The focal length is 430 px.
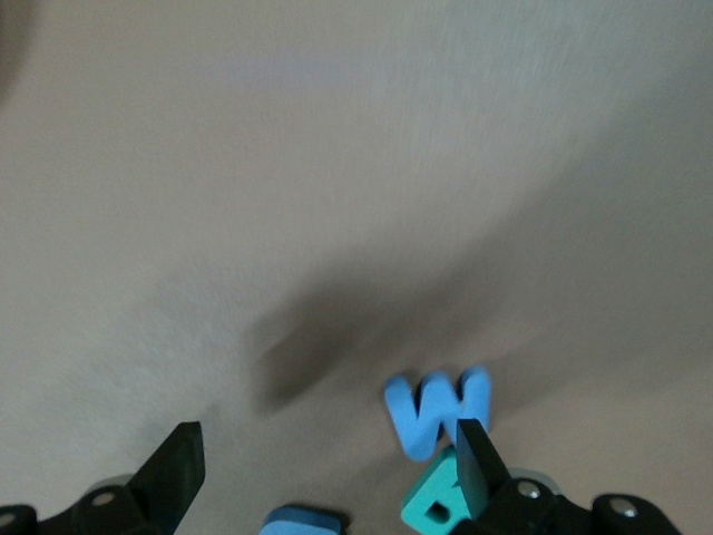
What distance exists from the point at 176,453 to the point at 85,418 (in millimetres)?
81

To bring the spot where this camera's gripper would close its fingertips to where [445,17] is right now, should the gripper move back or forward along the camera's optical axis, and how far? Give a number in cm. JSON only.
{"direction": "back", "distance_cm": 1.9}

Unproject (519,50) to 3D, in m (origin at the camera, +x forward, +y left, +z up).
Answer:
(0.145, -0.055, 0.074)

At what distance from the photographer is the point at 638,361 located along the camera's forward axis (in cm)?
15.8

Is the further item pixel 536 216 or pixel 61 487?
pixel 61 487

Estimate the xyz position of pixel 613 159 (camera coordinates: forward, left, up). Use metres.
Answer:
(0.148, -0.088, 0.038)

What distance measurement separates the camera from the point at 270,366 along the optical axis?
170 millimetres

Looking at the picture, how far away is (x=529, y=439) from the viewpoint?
16.7cm

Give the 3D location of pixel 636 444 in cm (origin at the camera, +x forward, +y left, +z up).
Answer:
(16.4, -10.7, -6.7)

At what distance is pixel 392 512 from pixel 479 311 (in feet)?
0.300

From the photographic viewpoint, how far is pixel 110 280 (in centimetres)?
17.0

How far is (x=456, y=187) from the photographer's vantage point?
0.504ft

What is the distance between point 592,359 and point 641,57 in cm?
10.6

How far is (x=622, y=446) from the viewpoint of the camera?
16.4 cm

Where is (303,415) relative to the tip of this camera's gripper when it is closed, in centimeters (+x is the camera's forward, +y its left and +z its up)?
(0.9, 1.1, 0.1)

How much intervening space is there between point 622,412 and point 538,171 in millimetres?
97

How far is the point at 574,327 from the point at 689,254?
1.83 inches

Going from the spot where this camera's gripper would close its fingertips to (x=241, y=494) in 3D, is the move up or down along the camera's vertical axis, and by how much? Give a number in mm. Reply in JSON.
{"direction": "down", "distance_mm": 35}

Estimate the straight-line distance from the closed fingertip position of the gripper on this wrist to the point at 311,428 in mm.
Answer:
13

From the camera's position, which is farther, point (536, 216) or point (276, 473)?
point (276, 473)

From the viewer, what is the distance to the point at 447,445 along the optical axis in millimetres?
170

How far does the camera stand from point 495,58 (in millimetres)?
146

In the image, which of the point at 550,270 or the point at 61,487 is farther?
the point at 61,487

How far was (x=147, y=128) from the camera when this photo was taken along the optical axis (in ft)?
0.523

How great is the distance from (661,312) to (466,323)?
0.070m
